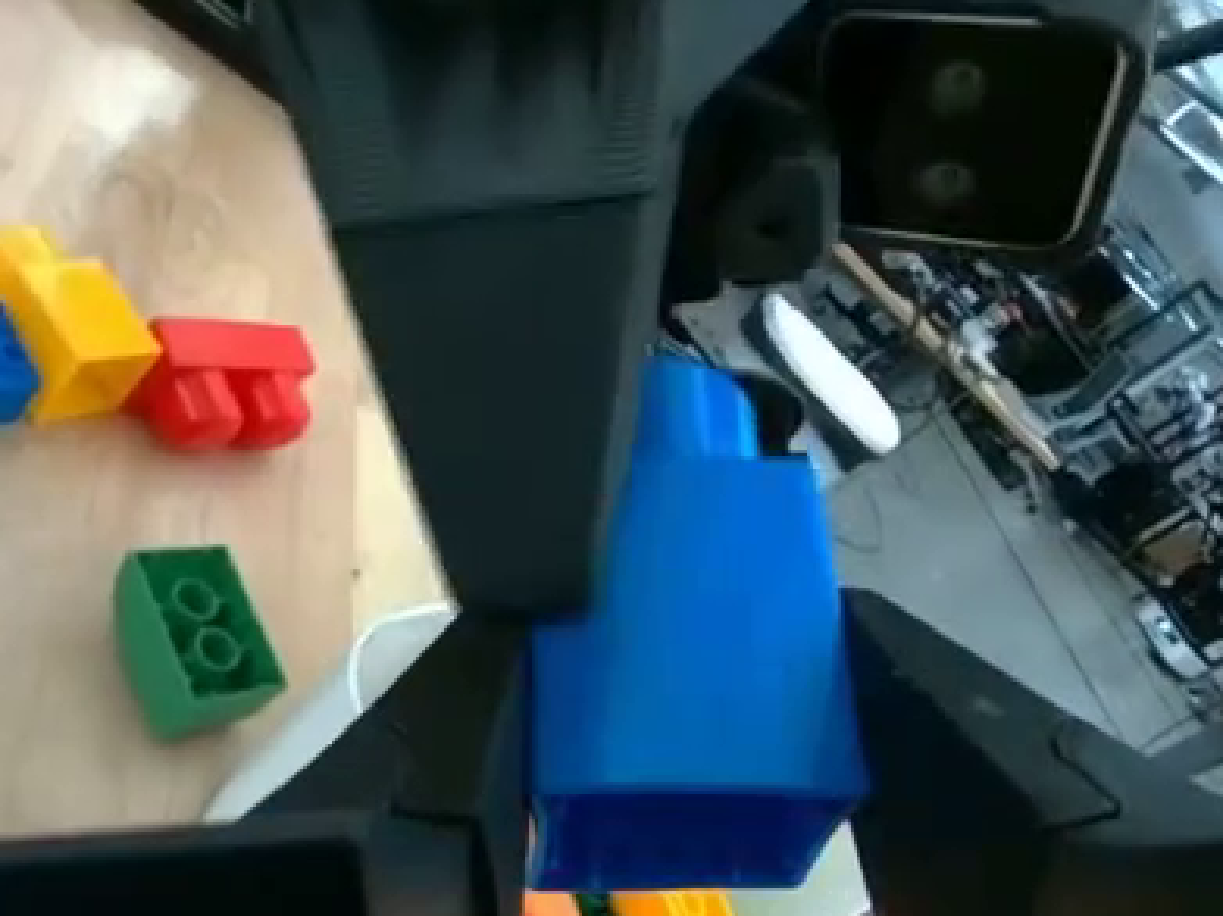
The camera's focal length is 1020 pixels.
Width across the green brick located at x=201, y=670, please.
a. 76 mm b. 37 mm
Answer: b. 37 mm
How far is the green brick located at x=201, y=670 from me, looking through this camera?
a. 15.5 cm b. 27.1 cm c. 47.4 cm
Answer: b. 27.1 cm
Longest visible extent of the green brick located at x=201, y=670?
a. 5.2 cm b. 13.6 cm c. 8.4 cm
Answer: a. 5.2 cm
